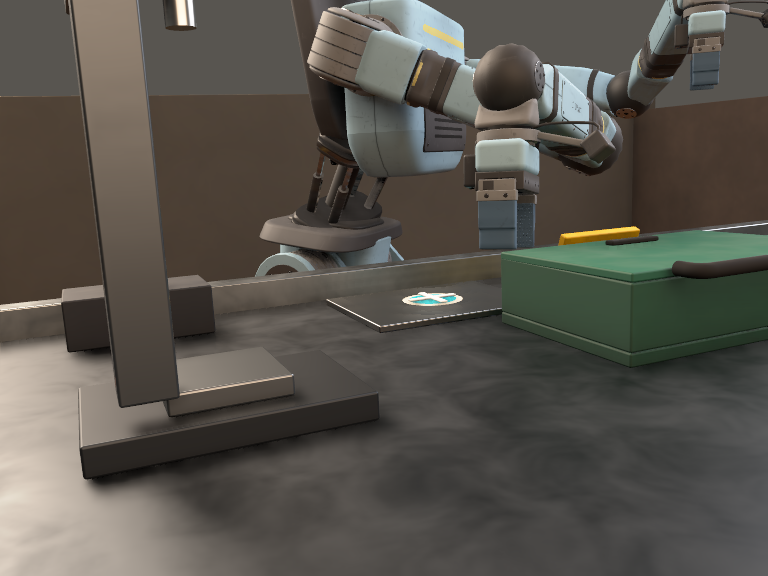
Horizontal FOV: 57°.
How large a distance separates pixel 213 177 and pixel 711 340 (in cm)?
256.3

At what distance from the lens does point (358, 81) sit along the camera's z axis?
111.9cm

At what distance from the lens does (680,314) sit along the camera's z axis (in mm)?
552

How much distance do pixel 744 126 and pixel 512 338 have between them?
9.786ft

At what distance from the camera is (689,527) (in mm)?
313

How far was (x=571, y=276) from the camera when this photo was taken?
0.592 metres

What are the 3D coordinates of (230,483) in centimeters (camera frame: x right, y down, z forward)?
(-8.3, 10.5, 37.8)

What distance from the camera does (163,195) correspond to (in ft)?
9.258

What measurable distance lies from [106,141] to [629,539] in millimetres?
325

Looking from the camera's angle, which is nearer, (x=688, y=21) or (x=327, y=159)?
(x=688, y=21)

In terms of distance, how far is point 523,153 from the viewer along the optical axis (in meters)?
0.728

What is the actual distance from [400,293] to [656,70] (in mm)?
872

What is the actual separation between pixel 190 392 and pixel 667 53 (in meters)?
1.226

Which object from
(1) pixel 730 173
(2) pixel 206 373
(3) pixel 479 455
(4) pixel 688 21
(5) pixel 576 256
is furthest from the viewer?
(1) pixel 730 173

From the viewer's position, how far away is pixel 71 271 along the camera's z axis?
8.947 ft

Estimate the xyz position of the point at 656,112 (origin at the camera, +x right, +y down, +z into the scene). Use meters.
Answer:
(1.388, -0.894, 3.569)

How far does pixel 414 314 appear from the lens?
0.724 metres

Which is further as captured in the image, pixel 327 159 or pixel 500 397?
pixel 327 159

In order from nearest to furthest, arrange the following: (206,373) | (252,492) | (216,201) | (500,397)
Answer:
1. (252,492)
2. (206,373)
3. (500,397)
4. (216,201)

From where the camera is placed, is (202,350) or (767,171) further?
(767,171)

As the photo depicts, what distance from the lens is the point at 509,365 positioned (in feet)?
1.847

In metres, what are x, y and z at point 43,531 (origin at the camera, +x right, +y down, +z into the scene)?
(-0.164, 0.117, 0.337)

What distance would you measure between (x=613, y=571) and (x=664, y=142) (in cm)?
362.1
